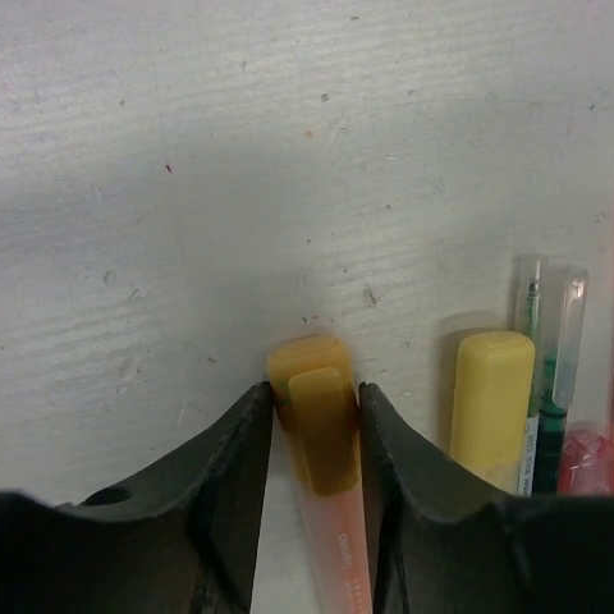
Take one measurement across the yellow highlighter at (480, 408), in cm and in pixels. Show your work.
True size ≈ 2.2 cm
Edges: (454, 405), (526, 414)
Size in pixels = √((526 − 454)² + (414 − 405)²) = 73 px
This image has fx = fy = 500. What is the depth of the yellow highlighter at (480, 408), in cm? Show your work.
Depth = focal length × true size ÷ size in pixels = 500 × 2.2 ÷ 73 = 15.1 cm
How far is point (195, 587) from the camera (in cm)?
6.4
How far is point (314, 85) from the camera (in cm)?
12.9
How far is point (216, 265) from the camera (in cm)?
13.7
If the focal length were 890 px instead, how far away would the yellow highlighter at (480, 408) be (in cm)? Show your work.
Depth = focal length × true size ÷ size in pixels = 890 × 2.2 ÷ 73 = 26.8 cm
